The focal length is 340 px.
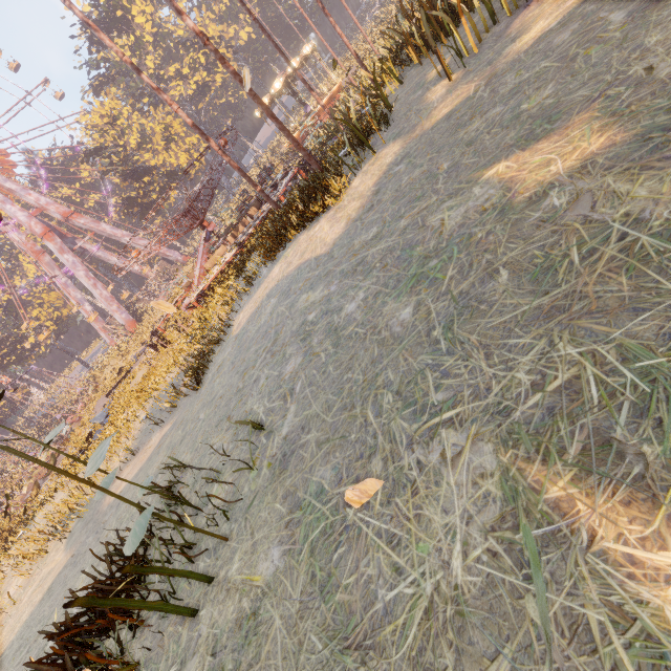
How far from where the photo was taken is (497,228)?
2.52 meters

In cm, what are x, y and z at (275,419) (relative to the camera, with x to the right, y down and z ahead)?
(-58, 81, 322)

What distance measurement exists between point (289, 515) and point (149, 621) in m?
1.69

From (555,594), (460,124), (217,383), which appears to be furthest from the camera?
(217,383)

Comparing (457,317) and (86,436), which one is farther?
(86,436)

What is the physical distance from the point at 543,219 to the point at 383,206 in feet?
9.52

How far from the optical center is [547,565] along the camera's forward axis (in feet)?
3.85

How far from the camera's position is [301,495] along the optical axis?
2.29 meters

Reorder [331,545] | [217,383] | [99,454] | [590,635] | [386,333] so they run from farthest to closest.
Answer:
[217,383] > [386,333] > [99,454] > [331,545] > [590,635]

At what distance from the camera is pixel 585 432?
1331 millimetres

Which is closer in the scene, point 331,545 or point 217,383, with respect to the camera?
point 331,545

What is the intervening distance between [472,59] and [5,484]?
42.0 metres

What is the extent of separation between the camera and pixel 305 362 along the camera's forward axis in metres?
3.50

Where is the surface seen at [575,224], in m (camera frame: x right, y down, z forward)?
(1.43, -0.66, 2.00)

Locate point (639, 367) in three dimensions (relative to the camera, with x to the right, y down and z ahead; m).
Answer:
(1.21, 0.13, 1.33)

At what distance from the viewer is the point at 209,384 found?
250 inches

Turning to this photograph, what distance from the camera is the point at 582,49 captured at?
3.35 metres

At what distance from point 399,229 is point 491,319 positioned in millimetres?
2157

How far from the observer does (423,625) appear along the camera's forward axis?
1332 mm

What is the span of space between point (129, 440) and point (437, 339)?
924 centimetres

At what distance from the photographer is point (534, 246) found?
6.98ft

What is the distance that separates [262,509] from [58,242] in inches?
2159

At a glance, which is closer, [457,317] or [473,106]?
[457,317]
